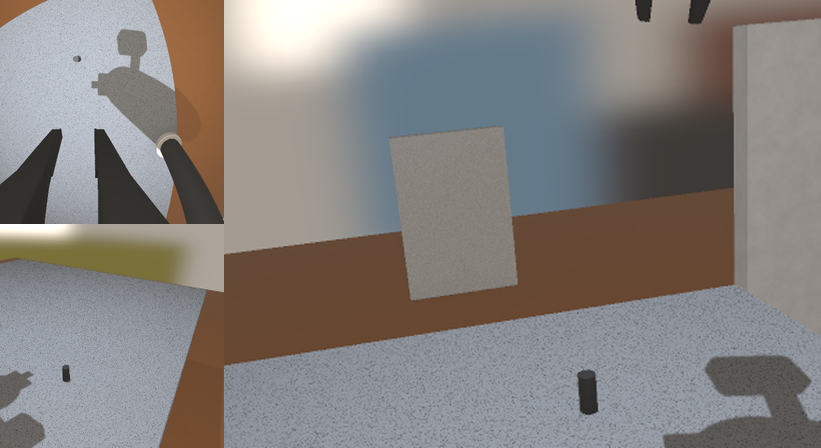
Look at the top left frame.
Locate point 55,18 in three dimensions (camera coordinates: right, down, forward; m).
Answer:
(-0.147, -0.265, 0.309)

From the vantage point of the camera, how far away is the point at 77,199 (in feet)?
1.77

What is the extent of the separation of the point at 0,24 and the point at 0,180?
161.3 cm

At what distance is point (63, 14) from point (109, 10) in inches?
5.00

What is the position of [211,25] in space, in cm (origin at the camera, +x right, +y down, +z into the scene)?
(112.5, -89.8, 107.2)

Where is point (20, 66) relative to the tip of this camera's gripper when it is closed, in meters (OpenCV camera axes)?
(-0.250, -0.159, 0.252)

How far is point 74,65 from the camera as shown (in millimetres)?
358

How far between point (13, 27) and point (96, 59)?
292 millimetres

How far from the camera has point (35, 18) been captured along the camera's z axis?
0.30 metres

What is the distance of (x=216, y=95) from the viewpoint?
4.327 ft

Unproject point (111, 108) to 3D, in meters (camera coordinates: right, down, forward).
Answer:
(-0.001, -0.010, 0.399)

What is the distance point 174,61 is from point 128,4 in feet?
3.56

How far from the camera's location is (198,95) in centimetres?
132.1

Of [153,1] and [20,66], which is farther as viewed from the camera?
[153,1]

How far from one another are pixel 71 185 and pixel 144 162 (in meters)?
0.30

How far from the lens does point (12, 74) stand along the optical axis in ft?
1.18

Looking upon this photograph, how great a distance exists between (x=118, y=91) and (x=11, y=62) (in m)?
0.35

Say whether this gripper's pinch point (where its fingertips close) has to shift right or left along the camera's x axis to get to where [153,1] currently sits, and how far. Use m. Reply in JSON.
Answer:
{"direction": "right", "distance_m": 0.478}

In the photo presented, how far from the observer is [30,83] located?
1.215ft

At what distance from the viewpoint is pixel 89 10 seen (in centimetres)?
30.7

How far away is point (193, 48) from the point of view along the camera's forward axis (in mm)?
1168
